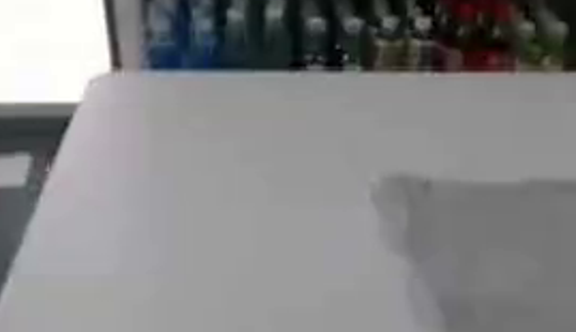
Question: Report the depth value at the point at (564, 33). Reply in plain English.
Answer: Maybe 1.43m.

Question: Please tell me the depth of the point at (13, 56) as seen from the camera. Reply in plain English.
Answer: 2.05m or so.

Question: The point at (78, 48) or the point at (337, 33), farther from camera? Reply in plain English.
Answer: The farther one is the point at (78, 48).

Question: The point at (78, 48) to the point at (183, 255), how far? Reply in plain English.
Answer: Just about 1.75m.

Question: Of the two, the point at (183, 255) and the point at (9, 174), which one is farther back? Reply in plain English.
Answer: The point at (9, 174) is the farther one.

Question: Please tell me the depth of the point at (112, 157) as seen from the camera. Reply in plain English.
Answer: The camera is 0.51m from the point at (112, 157).

Question: Could you tell me how far apart the point at (337, 33) and the point at (9, 174) really are? Reply in plain English.
Answer: Close to 1.01m.

